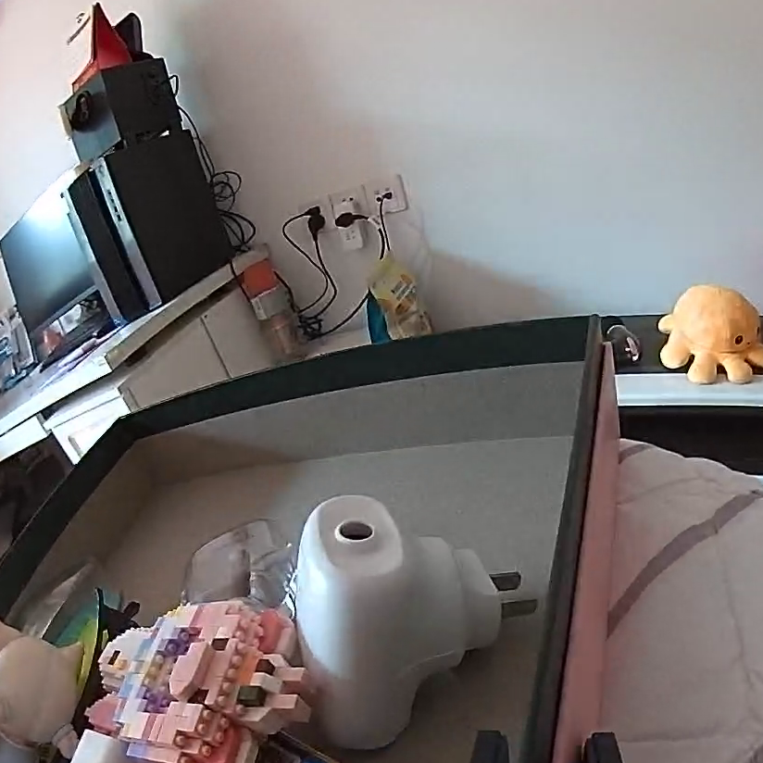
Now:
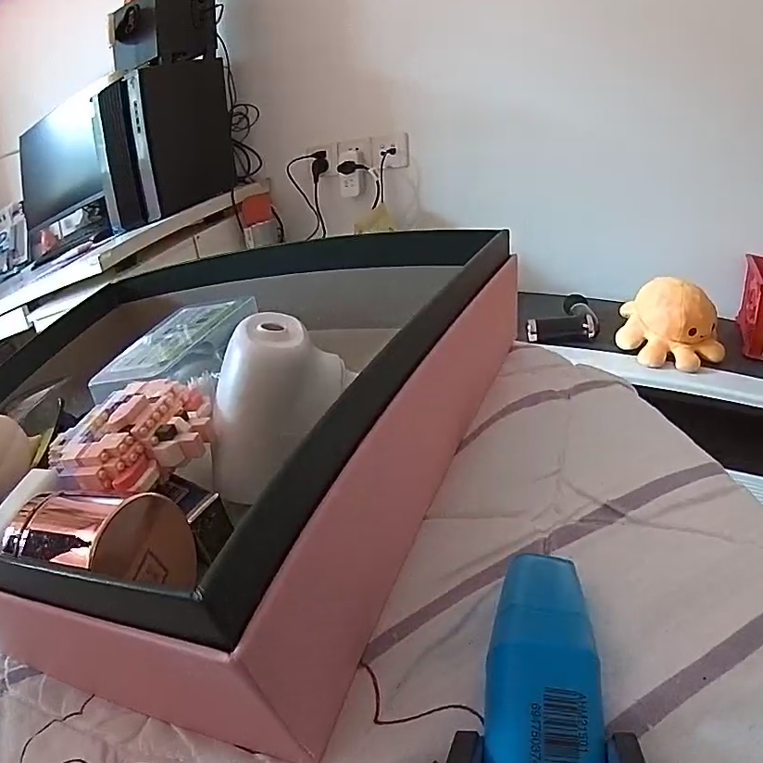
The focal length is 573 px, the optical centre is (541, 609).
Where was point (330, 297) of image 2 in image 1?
[386, 419]
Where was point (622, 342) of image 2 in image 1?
[668, 360]
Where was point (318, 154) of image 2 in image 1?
[312, 210]
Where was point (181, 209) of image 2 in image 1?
[181, 291]
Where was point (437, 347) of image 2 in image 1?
[589, 539]
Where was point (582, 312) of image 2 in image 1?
[621, 335]
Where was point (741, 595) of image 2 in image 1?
out of view
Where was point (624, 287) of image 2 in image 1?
[655, 299]
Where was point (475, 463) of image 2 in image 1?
[641, 655]
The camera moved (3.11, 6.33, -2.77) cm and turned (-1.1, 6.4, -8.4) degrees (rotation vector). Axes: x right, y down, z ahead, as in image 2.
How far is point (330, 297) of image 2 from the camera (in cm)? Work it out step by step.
Same point in image 1: (386, 419)
Lens distortion: too large to triangulate
Estimated depth: about 25.9 cm
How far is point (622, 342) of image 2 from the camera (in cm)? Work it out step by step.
Same point in image 1: (668, 360)
Lens distortion: too large to triangulate
Estimated depth: about 91.9 cm
